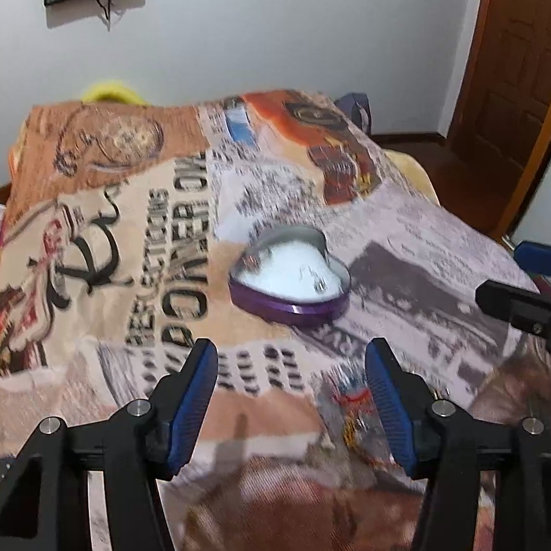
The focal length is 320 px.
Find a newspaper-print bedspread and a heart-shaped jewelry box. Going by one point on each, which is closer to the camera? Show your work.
Newspaper-print bedspread: at (133, 209), depth: about 32.1 cm
Heart-shaped jewelry box: at (286, 278), depth: about 27.6 cm
Compare the depths: 27.6 < 32.1
Closer: heart-shaped jewelry box
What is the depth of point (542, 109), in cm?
119.4
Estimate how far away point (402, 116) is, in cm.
180.8
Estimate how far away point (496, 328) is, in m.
0.246
